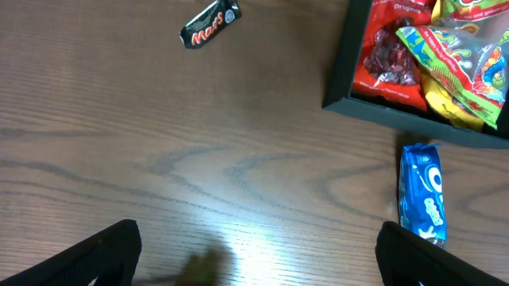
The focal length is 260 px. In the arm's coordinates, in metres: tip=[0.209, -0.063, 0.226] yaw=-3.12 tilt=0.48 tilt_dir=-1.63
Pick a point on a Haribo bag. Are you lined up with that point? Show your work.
Haribo bag: pixel (387, 75)
Spot straight below the gripper: (247, 173)
Offset right in the image ≈ 0.157 m
Offset up in the image ≈ 0.116 m
Image right, in the arm's axes = (cos(yaw), sin(yaw)) = (cos(-3.12), sin(-3.12)) = (-1.000, -0.022)
Image up, in the arm's axes = (-sin(yaw), cos(yaw)) = (0.022, -1.000)
Move = offset right · image right + offset up · image up = 0.157 · (-1.000, -0.022) + 0.116 · (0.022, -1.000) = (-0.154, -0.119) m
Target = tip + move = (0.209, -0.063) + (-0.154, -0.119) = (0.055, -0.182) m
Distance to move = √((-0.154)² + (-0.119)²) = 0.195 m
Lined up (within 0.02 m)? 0.195 ≥ 0.02, so no
